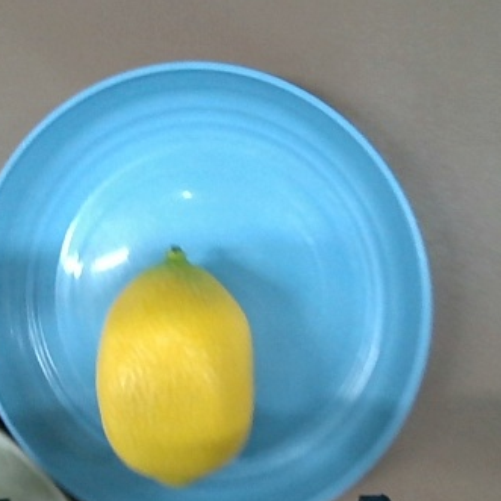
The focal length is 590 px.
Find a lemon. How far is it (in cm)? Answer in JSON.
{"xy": [176, 371], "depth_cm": 20.4}
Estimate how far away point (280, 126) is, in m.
0.243
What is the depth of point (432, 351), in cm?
25.0
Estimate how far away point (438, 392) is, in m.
0.251
